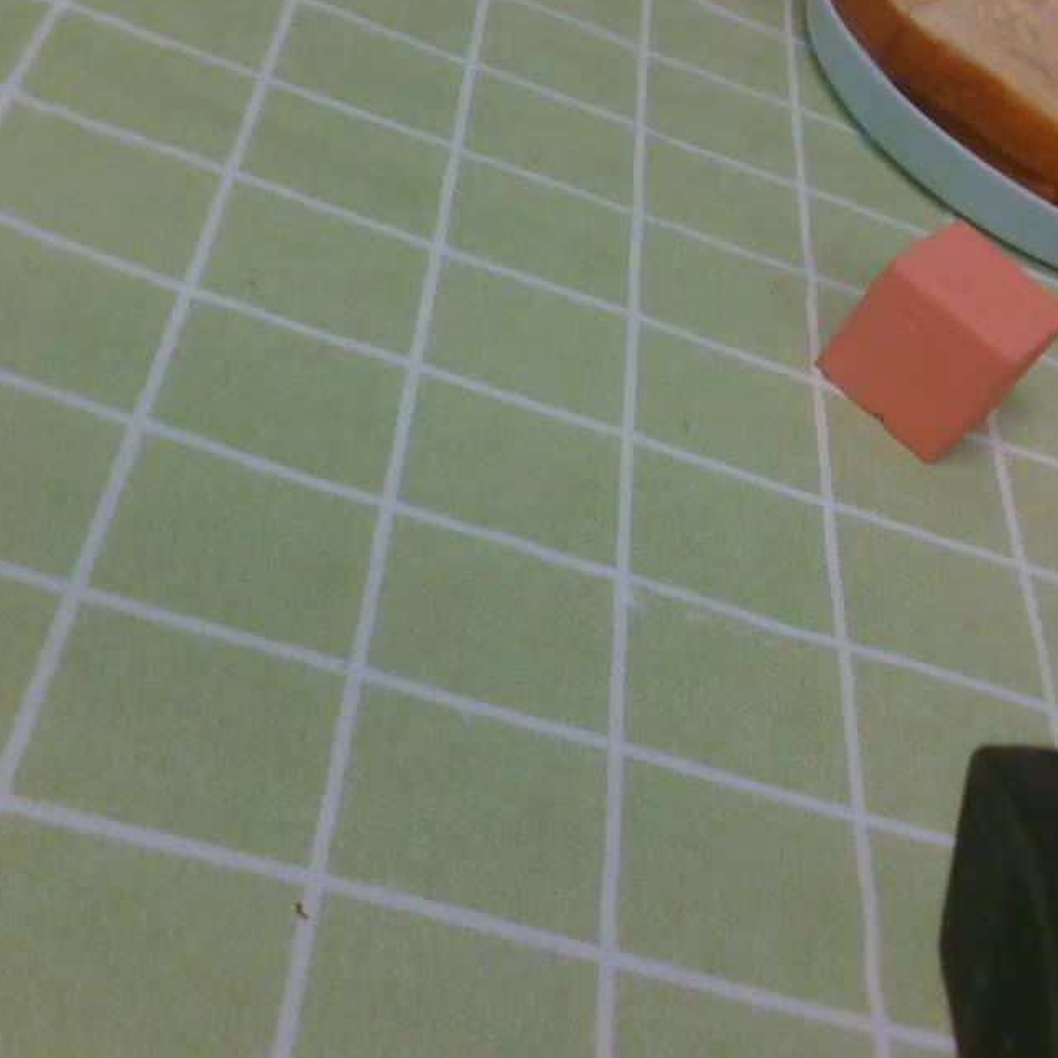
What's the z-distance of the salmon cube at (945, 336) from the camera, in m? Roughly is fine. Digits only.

0.33

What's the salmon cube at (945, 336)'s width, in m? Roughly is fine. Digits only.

0.05

